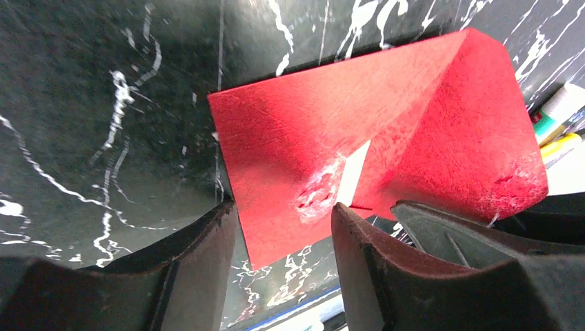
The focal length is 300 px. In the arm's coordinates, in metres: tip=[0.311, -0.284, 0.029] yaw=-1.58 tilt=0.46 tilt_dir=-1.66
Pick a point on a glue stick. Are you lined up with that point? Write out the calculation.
Glue stick: at (566, 103)
Spot straight below the gripper: (275, 192)
Offset right in the image ≈ 0.246 m
Offset up in the image ≈ -0.021 m (measured in the arm's xy plane; from this camera angle, the point appears above the landing spot)
Image right, in the arm's axes = (cos(yaw), sin(yaw)) = (cos(-1.58), sin(-1.58)) = (-0.009, -1.000)
Image up, in the arm's axes = (-sin(yaw), cos(yaw)) = (1.000, -0.009)
Move = offset right * image right + offset up * image up = 0.246 * (-0.009, -1.000) + (-0.021) * (1.000, -0.009) = (-0.023, -0.246) m
New position = tip + move = (0.311, -0.284) + (-0.023, -0.246) = (0.288, -0.530) m
Length of the move = sqrt((-0.023)^2 + (-0.246)^2) = 0.247 m
Lined up (within 0.02 m)? 0.247 >= 0.02, so no
